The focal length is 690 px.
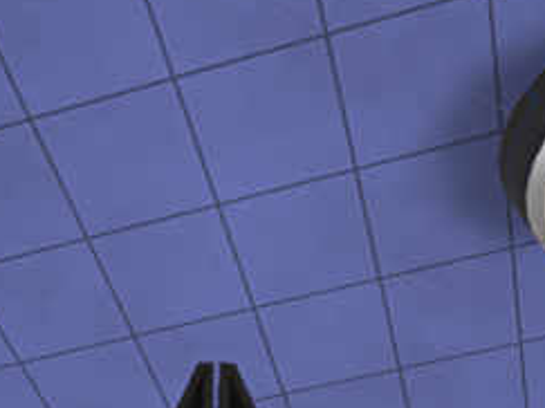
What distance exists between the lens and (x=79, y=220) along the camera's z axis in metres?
0.262

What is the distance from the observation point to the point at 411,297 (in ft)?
0.966

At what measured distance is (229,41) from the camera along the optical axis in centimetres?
23.0

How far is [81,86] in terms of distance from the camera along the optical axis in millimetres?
233

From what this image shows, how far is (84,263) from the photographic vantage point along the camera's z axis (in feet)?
0.894

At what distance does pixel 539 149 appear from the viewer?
22.7cm

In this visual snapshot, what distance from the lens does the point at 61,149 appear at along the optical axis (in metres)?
0.245
